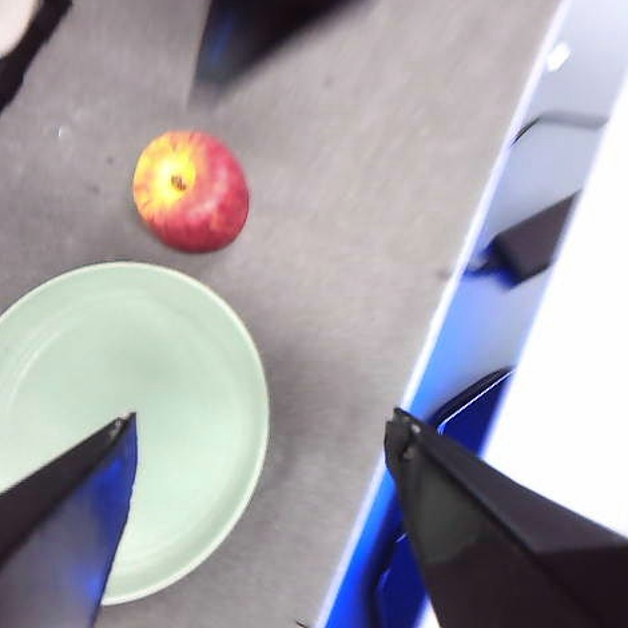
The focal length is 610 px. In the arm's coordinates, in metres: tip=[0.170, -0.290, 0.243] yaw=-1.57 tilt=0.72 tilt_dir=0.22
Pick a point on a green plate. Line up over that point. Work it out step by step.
Green plate: pixel (112, 340)
Going straight down, the gripper lands at: (343, 489)
Gap right in the picture ≈ -0.145 m
Gap up in the picture ≈ 0.095 m
Picture right, in the arm's axes = (cos(yaw), sin(yaw)) = (cos(-1.57), sin(-1.57)) = (0.001, -1.000)
Picture up, in the arm's axes = (-sin(yaw), cos(yaw)) = (1.000, 0.001)
Move = gap right × picture right + gap up × picture up = -0.145 × (0.001, -1.000) + 0.095 × (1.000, 0.001) = (0.095, 0.145) m
Target = tip + move = (0.170, -0.290) + (0.095, 0.145) = (0.265, -0.145) m
Distance to move = √(0.095² + 0.145²) = 0.173 m
Lined up before the move (within 0.02 m)? 0.173 ≥ 0.02, so no
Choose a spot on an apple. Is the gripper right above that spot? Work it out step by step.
Apple: pixel (190, 190)
Going straight down, the gripper lands at: (343, 489)
Gap right in the picture ≈ -0.076 m
Gap up in the picture ≈ 0.166 m
Picture right, in the arm's axes = (cos(yaw), sin(yaw)) = (cos(-1.57), sin(-1.57)) = (0.001, -1.000)
Picture up, in the arm's axes = (-sin(yaw), cos(yaw)) = (1.000, 0.001)
Move = gap right × picture right + gap up × picture up = -0.076 × (0.001, -1.000) + 0.166 × (1.000, 0.001) = (0.166, 0.076) m
Target = tip + move = (0.170, -0.290) + (0.166, 0.076) = (0.336, -0.214) m
Distance to move = √(0.166² + 0.076²) = 0.183 m
Lined up (within 0.02 m)? 0.183 ≥ 0.02, so no
